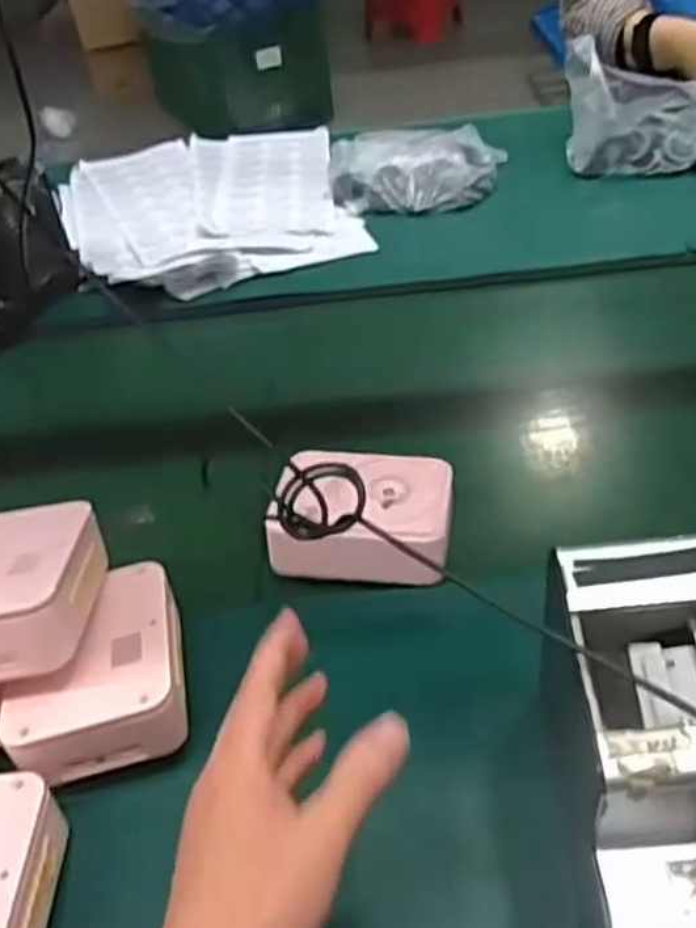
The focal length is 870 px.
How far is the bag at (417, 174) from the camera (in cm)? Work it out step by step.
Edge pixels: (329, 174), (507, 161)
True size ≈ 21.7 cm
Size in the image = sqrt((507 - 329)^2 + (174 - 161)^2) = 178 px
Distance = focal length * true size / size in the image = 870 * 21.7 / 178 = 106.1 cm
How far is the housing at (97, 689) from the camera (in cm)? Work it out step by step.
Edge pixels: (112, 570), (112, 770)
True size ≈ 12.5 cm
Size in the image = 770 - 570 = 200 px
Distance = focal length * true size / size in the image = 870 * 12.5 / 200 = 54.4 cm
